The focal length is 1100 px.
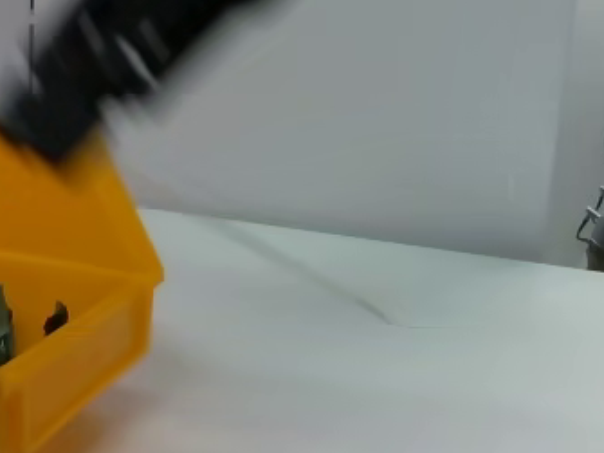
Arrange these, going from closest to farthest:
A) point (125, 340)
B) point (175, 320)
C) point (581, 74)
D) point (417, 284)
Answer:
point (125, 340) < point (175, 320) < point (417, 284) < point (581, 74)

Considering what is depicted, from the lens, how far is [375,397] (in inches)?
21.10

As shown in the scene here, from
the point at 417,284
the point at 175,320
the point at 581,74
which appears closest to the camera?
the point at 175,320

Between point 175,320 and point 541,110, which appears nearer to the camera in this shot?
point 175,320

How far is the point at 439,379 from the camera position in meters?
0.564

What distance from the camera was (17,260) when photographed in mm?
504

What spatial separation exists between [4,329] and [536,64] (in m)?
0.446

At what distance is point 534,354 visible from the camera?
60.8cm

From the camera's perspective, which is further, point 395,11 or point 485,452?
point 395,11

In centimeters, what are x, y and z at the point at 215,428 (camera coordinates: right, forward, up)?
(-3.8, 49.0, -8.9)

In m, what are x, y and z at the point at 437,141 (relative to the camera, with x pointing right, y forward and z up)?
(0.099, 0.806, 0.062)

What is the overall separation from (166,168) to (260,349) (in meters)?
0.305

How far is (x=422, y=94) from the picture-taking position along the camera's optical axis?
799 millimetres

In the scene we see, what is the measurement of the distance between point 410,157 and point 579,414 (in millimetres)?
315

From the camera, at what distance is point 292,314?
64.2 cm

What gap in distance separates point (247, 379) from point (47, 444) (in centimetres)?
11.5

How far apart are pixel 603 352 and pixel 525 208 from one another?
20.4cm

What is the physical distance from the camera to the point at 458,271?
0.750 m

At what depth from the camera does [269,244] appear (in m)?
0.782

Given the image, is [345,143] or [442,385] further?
[345,143]

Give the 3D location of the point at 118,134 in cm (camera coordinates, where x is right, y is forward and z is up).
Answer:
(-14.4, 85.7, 7.2)

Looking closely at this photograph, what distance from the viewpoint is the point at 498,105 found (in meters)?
0.789

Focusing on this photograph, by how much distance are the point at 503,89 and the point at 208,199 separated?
24.2 centimetres
